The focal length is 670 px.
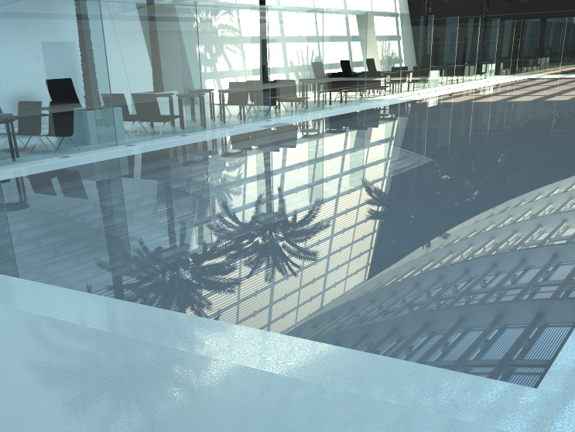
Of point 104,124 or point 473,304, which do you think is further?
point 104,124

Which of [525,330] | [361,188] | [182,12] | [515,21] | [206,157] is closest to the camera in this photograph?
[525,330]

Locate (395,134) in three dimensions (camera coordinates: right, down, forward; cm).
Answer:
(224, -163, 1479)

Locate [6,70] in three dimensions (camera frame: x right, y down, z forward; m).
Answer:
(-4.66, -2.35, 11.78)

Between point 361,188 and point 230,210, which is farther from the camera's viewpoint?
point 361,188

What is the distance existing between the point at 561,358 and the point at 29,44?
428 inches

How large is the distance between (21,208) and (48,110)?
4.58m

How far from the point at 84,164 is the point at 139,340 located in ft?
27.7

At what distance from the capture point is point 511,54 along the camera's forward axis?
37348 mm

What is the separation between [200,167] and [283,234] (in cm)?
471

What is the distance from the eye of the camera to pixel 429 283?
5169mm

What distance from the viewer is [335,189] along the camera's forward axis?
903 cm

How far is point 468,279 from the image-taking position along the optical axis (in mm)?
5235

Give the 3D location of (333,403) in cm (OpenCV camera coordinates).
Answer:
(23, 91, 323)

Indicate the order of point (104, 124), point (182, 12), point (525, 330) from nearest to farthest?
point (525, 330) < point (104, 124) < point (182, 12)

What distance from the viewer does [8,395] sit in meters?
3.39

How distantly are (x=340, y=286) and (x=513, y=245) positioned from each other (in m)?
1.92

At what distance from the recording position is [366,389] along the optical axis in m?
3.42

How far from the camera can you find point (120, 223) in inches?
294

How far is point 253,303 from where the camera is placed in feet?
15.9

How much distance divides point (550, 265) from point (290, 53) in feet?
47.9

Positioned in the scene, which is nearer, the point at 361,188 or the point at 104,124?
the point at 361,188

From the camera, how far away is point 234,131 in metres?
16.3
